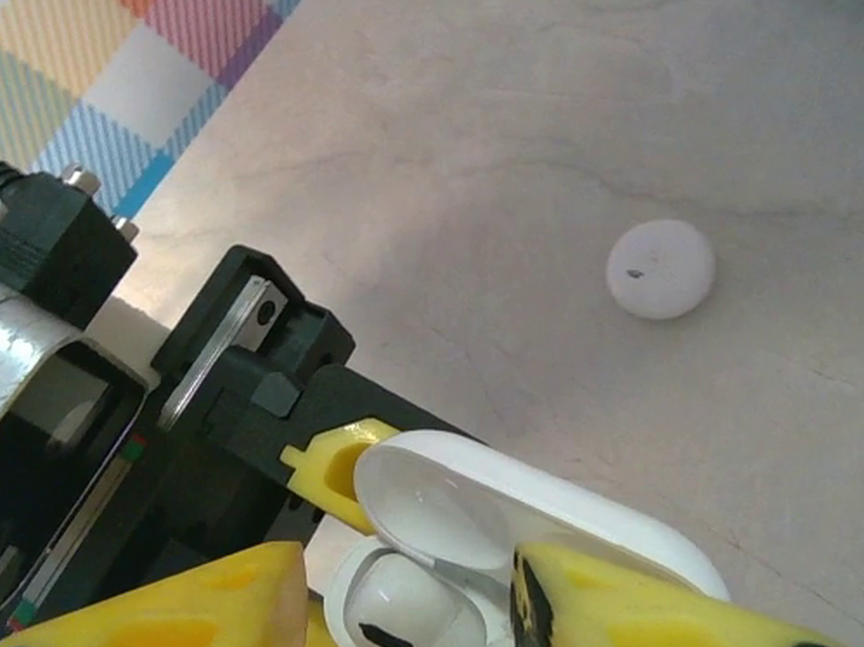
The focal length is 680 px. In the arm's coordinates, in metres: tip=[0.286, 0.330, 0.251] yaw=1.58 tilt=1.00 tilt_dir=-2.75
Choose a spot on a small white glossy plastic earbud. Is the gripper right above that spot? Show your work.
Small white glossy plastic earbud: pixel (409, 621)
Where the gripper would land: (462, 585)
Error right in the picture ≈ -0.007 m
Error up in the picture ≈ -0.005 m
Picture right, in the arm's axes = (cos(yaw), sin(yaw)) = (cos(1.58), sin(1.58)) = (-0.009, 1.000)
Picture up, in the arm's axes = (-sin(yaw), cos(yaw)) = (-1.000, -0.009)
Move = error right · picture right + error up · picture up = -0.007 · (-0.009, 1.000) + (-0.005) · (-1.000, -0.009) = (0.005, -0.007) m
Target = tip + move = (0.286, 0.330) + (0.005, -0.007) = (0.291, 0.323) m
Distance to move = √(0.005² + (-0.007)²) = 0.009 m
Lined up (within 0.02 m)? 0.009 < 0.02, so yes
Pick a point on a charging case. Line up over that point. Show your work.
Charging case: pixel (451, 502)
Where the gripper would land: (462, 585)
Error right in the picture ≈ 0.000 m
Error up in the picture ≈ 0.012 m
Picture right, in the arm's axes = (cos(yaw), sin(yaw)) = (cos(1.58), sin(1.58)) = (-0.009, 1.000)
Picture up, in the arm's axes = (-sin(yaw), cos(yaw)) = (-1.000, -0.009)
Move = error right · picture right + error up · picture up = 0.000 · (-0.009, 1.000) + 0.012 · (-1.000, -0.009) = (-0.012, 0.000) m
Target = tip + move = (0.286, 0.330) + (-0.012, 0.000) = (0.274, 0.330) m
Distance to move = √((-0.012)² + 0.000²) = 0.012 m
Lined up to begin with (within 0.02 m)? 0.012 < 0.02, so yes
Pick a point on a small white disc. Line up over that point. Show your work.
Small white disc: pixel (662, 260)
Where the gripper would land: (462, 585)
Error right in the picture ≈ 0.014 m
Error up in the picture ≈ 0.153 m
Picture right, in the arm's axes = (cos(yaw), sin(yaw)) = (cos(1.58), sin(1.58)) = (-0.009, 1.000)
Picture up, in the arm's axes = (-sin(yaw), cos(yaw)) = (-1.000, -0.009)
Move = error right · picture right + error up · picture up = 0.014 · (-0.009, 1.000) + 0.153 · (-1.000, -0.009) = (-0.153, 0.013) m
Target = tip + move = (0.286, 0.330) + (-0.153, 0.013) = (0.133, 0.343) m
Distance to move = √((-0.153)² + 0.013²) = 0.154 m
Lined up to begin with (within 0.02 m)? 0.154 ≥ 0.02, so no
